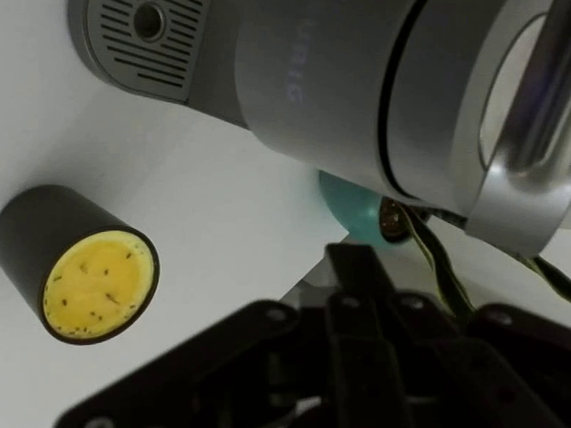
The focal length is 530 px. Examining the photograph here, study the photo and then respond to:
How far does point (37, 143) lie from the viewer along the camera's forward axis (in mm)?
407

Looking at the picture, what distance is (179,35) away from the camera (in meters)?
0.443

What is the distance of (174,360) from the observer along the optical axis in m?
0.102

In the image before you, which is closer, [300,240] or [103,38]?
[103,38]

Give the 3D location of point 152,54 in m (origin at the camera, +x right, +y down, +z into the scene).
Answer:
(-0.109, -0.131, 0.432)

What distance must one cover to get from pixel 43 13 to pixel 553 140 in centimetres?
34.8

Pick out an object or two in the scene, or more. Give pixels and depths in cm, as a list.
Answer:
- shiny lid handle [556, 101]: 18.4 cm

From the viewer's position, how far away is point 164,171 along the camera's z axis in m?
0.502

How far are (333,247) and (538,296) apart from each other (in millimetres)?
931

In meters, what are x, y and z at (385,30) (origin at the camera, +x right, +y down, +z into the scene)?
(0.042, -0.077, 0.227)

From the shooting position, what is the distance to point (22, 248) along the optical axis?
371 mm

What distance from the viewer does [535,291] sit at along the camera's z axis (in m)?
0.970

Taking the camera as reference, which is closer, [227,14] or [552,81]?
[552,81]

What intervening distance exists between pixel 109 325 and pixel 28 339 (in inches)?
4.80

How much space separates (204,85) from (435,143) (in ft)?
0.912

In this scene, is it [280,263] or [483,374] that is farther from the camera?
[280,263]

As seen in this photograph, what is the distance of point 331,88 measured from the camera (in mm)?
246

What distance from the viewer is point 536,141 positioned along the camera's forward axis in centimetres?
19.2
